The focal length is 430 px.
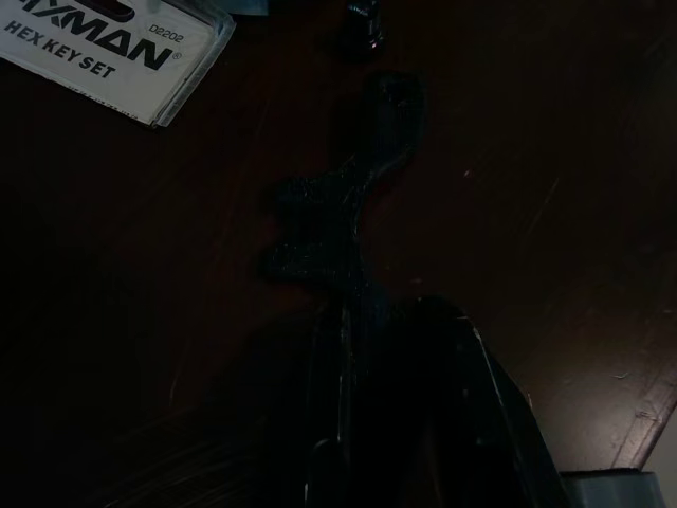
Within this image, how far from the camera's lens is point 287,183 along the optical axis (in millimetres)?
126

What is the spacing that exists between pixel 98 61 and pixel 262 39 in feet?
0.167

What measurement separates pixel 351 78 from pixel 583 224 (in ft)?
0.275

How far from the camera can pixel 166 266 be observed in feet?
0.379

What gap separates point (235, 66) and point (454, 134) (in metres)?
0.073

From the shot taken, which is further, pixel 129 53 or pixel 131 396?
pixel 129 53

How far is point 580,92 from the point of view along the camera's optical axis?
143 millimetres

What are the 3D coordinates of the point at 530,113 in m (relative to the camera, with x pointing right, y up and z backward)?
(0.061, 0.043, -0.138)

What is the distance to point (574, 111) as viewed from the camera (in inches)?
5.50

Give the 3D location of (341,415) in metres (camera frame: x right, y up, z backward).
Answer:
(0.000, -0.026, -0.067)

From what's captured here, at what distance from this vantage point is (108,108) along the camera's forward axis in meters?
0.127

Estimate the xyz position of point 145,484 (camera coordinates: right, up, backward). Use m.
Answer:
(-0.044, -0.053, -0.096)

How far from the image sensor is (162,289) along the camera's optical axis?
113 millimetres

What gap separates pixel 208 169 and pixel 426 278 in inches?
2.75

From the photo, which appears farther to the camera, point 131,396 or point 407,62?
point 407,62

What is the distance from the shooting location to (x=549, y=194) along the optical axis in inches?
5.04

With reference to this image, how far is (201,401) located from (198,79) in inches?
3.74

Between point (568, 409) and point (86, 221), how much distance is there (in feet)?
0.445

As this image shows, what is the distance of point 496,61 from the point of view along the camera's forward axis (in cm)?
14.5

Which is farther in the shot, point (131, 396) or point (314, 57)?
point (314, 57)

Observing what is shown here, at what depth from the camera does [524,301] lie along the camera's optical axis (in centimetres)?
11.7
